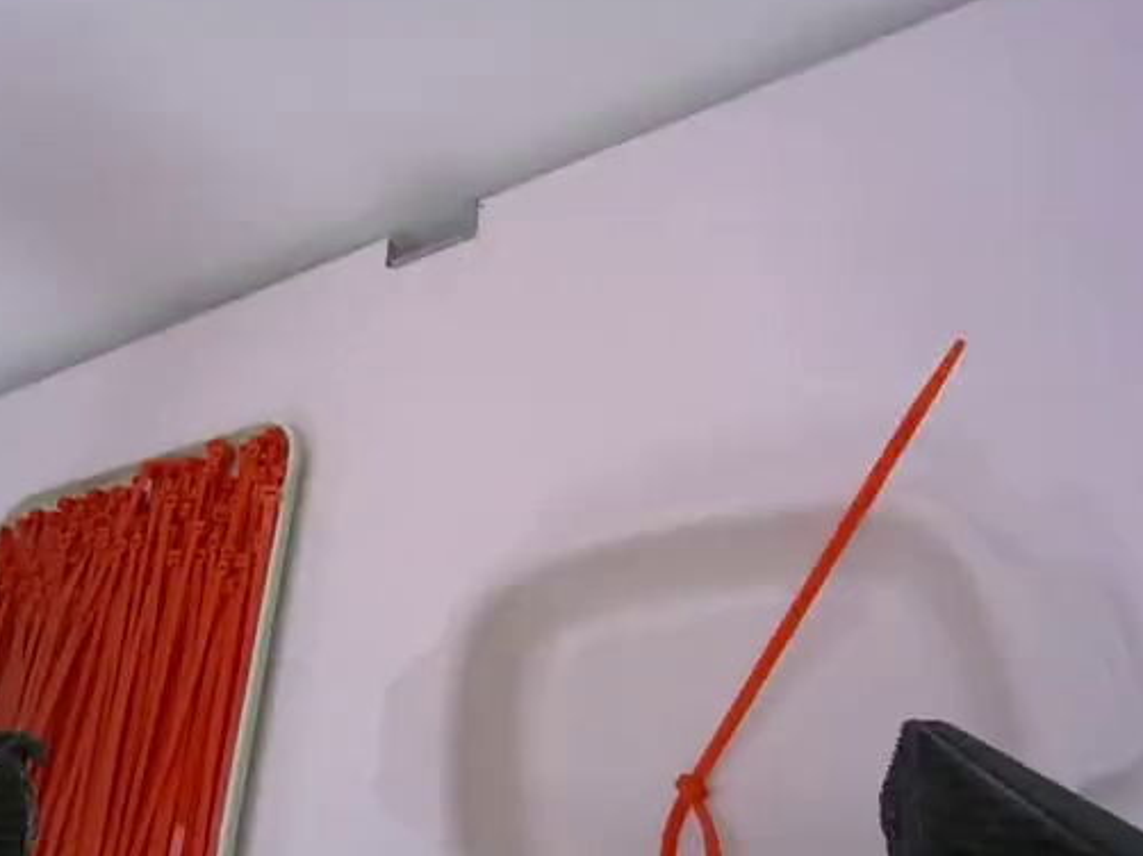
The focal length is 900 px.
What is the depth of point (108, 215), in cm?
60.5
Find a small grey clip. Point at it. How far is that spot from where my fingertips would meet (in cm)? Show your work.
Where the fingertips would meet: at (467, 777), depth ≈ 9.5 cm
Small grey clip: at (424, 240), depth ≈ 56.6 cm
Ahead = object depth - fingertip depth = 56.6 - 9.5 = 47.1 cm
Right of the fingertips ≈ -2.4 cm
Down from the fingertips ≈ -16.8 cm
Total distance = √(ahead² + right² + down²) = √(47.1² + (-2.4)² + (-16.8)²) = 50.1 cm
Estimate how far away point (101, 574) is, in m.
0.51
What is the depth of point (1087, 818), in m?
0.07
